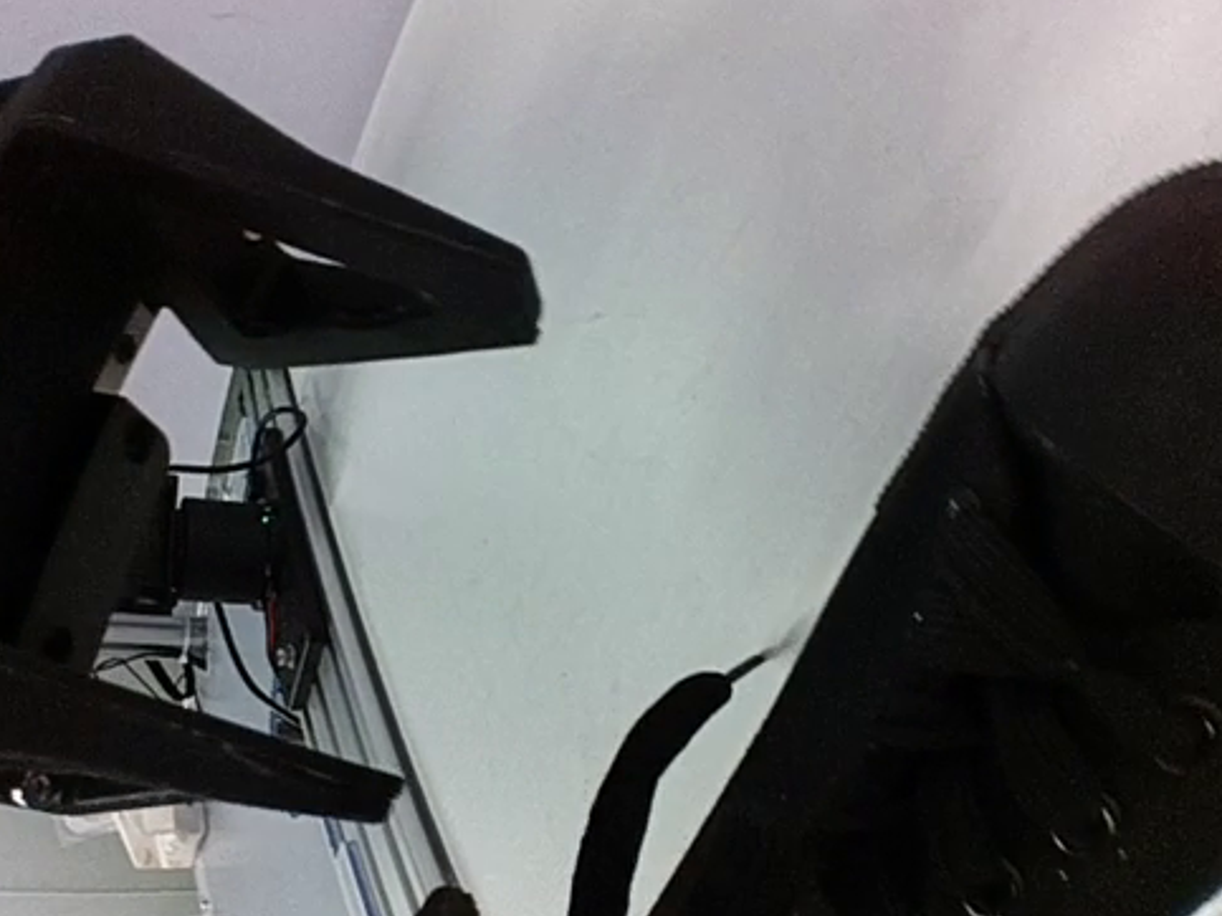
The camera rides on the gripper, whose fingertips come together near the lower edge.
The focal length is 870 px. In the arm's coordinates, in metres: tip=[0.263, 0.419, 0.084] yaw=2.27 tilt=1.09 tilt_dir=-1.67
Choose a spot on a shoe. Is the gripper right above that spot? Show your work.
Shoe: at (1101, 679)
Spot straight below the gripper: (825, 869)
Gap right in the image: about 0.041 m
Gap up in the image: about 0.026 m
Image right, in the arm's axes = (cos(yaw), sin(yaw)) = (cos(2.27), sin(2.27)) = (-0.644, 0.765)
Image up, in the arm's axes = (-sin(yaw), cos(yaw)) = (-0.765, -0.644)
Move = gap right * image right + gap up * image up = 0.041 * (-0.644, 0.765) + 0.026 * (-0.765, -0.644) = (-0.046, 0.015) m
Goal = tip + move = (0.263, 0.419) + (-0.046, 0.015) = (0.217, 0.434) m
Distance to move = sqrt((-0.046)^2 + 0.015^2) = 0.048 m
Lined up (within 0.02 m)? 0.048 >= 0.02, so no
